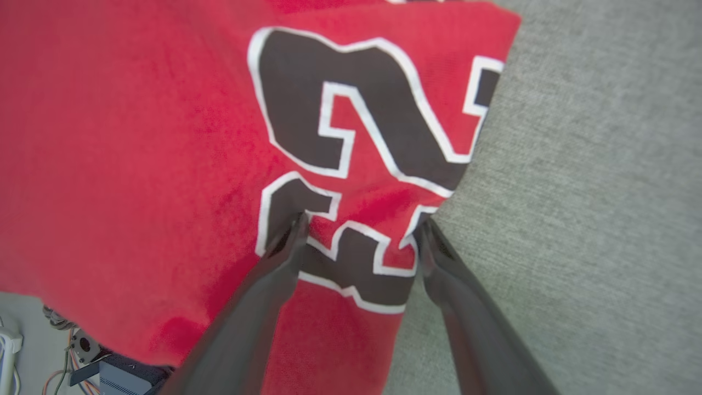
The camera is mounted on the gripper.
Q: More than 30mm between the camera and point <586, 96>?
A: Yep
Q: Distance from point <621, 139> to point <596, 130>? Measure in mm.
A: 7mm
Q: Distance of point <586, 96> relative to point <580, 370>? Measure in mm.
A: 94mm
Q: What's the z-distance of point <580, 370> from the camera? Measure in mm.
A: 91mm
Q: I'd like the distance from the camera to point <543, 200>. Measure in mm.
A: 87mm
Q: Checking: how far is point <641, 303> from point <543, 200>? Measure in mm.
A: 47mm
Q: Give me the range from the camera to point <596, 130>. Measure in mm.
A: 80mm
